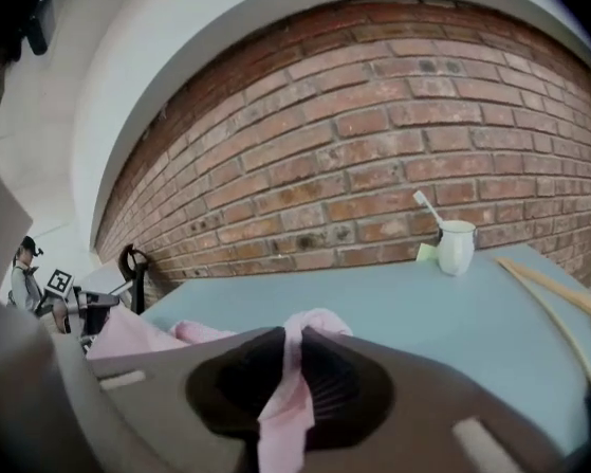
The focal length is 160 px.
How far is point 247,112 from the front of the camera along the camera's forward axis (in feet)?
1.140

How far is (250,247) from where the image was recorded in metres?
0.470

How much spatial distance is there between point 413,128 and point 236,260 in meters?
0.592

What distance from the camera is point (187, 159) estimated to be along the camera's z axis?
1.466 ft

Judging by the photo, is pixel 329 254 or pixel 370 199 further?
pixel 329 254

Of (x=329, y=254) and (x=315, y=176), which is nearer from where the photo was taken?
(x=315, y=176)

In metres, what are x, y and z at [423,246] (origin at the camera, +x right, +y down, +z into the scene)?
(0.294, 0.017, 0.309)

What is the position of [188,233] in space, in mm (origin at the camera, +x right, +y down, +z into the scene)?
(-410, -17, 548)

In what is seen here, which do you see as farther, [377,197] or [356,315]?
[377,197]

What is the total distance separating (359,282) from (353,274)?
0.034 m

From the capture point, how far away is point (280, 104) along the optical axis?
320 mm

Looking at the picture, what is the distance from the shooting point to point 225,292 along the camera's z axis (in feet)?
1.433

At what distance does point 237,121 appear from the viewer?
1.189 feet

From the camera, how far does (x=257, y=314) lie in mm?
304

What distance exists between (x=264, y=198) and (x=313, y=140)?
183 millimetres

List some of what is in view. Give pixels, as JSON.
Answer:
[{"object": "garment", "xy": [158, 333]}, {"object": "pink cloth", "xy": [284, 396]}]

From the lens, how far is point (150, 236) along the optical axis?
672mm

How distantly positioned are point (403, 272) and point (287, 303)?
0.263 m
